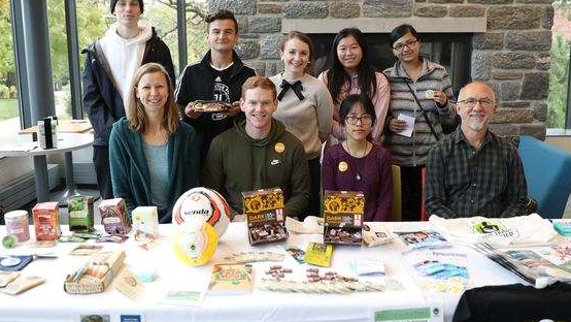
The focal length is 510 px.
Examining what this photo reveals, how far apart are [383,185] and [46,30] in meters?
4.16

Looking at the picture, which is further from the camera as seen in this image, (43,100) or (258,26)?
(43,100)

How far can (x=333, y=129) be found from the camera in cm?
275

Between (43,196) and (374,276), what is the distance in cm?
335

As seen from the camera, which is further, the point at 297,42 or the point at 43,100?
the point at 43,100

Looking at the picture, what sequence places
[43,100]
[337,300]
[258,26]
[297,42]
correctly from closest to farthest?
[337,300]
[297,42]
[258,26]
[43,100]

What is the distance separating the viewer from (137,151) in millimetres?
2187

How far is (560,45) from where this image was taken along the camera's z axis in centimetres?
530

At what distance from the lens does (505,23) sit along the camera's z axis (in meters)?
4.29

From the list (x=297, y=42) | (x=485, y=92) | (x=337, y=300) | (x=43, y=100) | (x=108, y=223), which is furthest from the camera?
(x=43, y=100)

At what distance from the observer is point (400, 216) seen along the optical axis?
8.25ft

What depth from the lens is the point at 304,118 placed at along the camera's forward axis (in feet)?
8.66

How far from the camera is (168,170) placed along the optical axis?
2213 mm

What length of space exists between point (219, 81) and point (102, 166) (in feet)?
2.92

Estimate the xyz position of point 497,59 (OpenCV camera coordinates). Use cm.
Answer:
(180, -87, 435)

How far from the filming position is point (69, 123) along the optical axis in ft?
15.6

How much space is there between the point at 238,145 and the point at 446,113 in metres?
1.24

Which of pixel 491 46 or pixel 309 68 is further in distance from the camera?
pixel 491 46

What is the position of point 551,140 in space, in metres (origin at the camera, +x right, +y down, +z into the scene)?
(2.66, -0.20, 5.13)

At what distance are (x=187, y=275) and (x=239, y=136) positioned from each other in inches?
35.7

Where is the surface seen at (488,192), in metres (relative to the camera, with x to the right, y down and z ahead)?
(0.87, 0.13, 2.22)

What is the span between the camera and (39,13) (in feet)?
16.3

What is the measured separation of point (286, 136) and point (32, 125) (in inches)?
153
